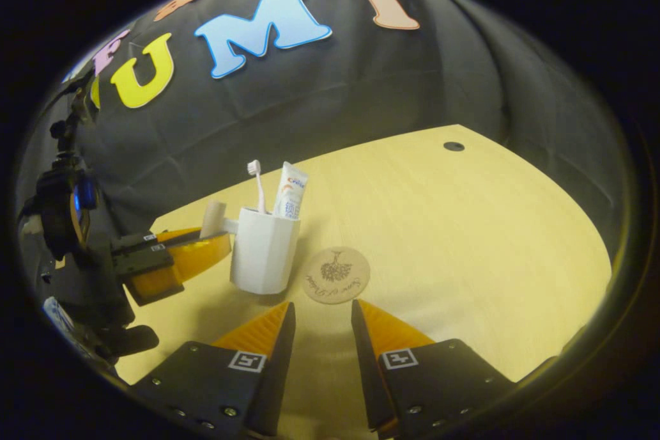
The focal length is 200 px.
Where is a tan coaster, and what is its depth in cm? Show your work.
Pixel: (336, 269)
Endpoints: (302, 286), (368, 264)
Size in the image = √((368 - 302)² + (286 - 264)²) = 70 px
Actual size ≈ 9.5 cm
Distance = focal length · actual size / size in the image = 200 · 9.5 / 70 = 27.1 cm
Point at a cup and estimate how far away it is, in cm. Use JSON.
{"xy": [268, 233], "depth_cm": 20.5}
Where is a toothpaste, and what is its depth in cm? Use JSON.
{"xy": [285, 208], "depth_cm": 22.6}
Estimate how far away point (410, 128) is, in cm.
53.3
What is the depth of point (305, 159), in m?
0.597
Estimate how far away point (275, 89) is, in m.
0.445
